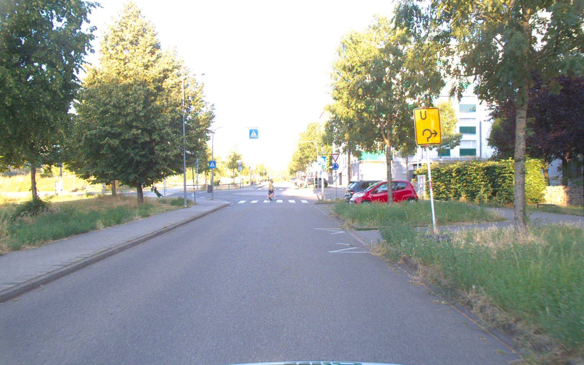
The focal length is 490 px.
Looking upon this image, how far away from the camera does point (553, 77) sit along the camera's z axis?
1031 cm

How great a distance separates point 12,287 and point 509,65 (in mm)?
8996

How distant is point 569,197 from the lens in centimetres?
2168

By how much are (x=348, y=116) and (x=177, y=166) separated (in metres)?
12.1

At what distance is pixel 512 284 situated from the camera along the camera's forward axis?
5202 mm

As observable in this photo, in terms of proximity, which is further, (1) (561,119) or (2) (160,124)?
(2) (160,124)

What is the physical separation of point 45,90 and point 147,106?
635 inches

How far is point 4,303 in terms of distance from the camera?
6.48 metres

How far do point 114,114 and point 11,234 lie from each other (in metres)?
16.1

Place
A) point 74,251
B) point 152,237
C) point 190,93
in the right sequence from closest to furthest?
1. point 74,251
2. point 152,237
3. point 190,93

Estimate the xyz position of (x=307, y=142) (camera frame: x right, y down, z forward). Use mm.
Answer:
(1548, -4963, 69070)

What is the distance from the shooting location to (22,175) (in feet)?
246

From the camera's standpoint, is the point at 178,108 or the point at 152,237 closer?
the point at 152,237

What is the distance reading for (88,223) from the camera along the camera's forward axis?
1472cm

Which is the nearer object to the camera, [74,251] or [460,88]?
[74,251]

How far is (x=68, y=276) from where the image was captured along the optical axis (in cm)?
822

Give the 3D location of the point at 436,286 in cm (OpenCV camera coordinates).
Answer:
(197, 144, 690)

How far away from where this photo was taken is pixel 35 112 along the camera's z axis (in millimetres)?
11412

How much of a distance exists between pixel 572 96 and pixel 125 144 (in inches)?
922

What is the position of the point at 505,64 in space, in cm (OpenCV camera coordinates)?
(394, -208, 928)

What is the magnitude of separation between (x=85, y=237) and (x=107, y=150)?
46.8 ft

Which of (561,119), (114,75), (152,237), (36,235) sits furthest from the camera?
(114,75)

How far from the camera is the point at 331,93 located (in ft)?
72.3
